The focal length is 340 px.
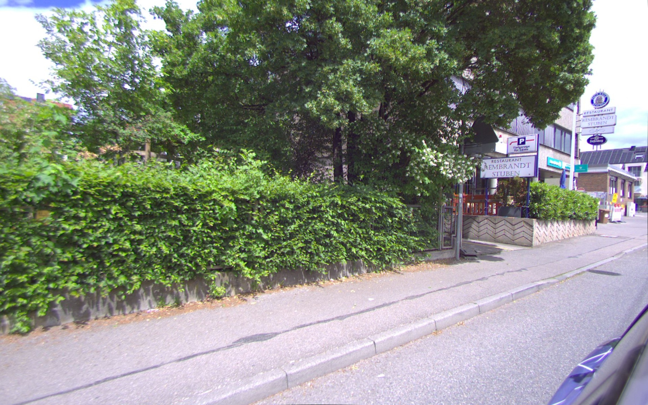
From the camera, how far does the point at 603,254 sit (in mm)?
9015

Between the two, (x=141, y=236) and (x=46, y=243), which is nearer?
(x=46, y=243)

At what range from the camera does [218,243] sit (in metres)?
4.40

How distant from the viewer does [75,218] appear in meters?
3.49

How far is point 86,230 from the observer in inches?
138

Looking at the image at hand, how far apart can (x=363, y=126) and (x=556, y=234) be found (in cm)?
899

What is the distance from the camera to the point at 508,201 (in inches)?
456

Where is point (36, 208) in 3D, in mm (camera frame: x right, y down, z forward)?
(-2790, 93, 3302)

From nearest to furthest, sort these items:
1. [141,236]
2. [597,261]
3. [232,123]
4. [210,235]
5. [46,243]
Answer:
[46,243] < [141,236] < [210,235] < [232,123] < [597,261]

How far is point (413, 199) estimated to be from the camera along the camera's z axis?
779 centimetres

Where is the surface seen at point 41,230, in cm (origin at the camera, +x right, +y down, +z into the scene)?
(-275, 30, 330)

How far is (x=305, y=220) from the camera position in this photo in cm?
521

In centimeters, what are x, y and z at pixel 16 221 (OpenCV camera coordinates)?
(-291, 21, 322)

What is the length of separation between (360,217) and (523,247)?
23.1 feet

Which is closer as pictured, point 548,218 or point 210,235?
point 210,235

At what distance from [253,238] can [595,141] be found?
54.1 ft

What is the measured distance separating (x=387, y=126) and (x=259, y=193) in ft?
12.2

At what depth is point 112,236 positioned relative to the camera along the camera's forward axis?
12.1 feet

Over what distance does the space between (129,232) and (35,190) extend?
92cm

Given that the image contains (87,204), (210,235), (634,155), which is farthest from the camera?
(634,155)

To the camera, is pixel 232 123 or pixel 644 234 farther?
pixel 644 234

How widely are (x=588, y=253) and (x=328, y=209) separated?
8.26 m

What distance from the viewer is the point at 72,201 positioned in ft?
11.4
